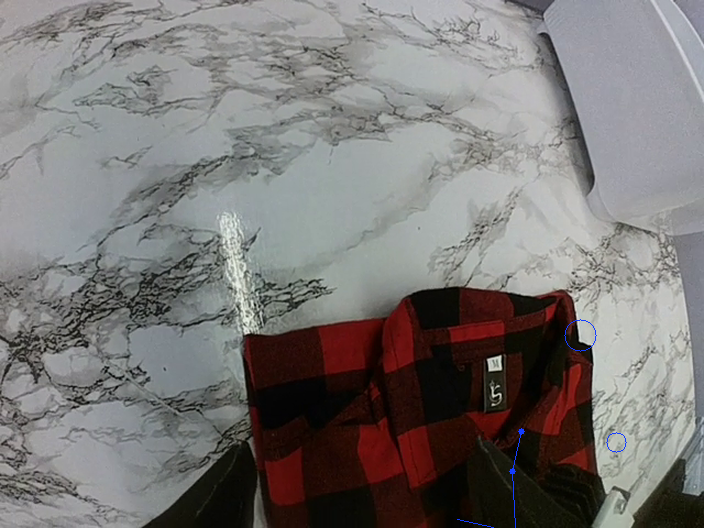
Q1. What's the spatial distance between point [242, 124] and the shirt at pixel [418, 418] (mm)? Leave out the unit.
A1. 212

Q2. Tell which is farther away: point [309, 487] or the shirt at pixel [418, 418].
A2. shirt at pixel [418, 418]

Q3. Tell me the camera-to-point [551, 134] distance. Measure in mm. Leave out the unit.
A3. 343

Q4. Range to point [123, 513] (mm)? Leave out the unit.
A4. 157

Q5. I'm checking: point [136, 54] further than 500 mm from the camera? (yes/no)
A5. No

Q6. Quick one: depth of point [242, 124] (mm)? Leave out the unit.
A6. 224

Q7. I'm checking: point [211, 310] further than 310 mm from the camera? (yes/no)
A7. No

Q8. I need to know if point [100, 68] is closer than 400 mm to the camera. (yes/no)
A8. Yes

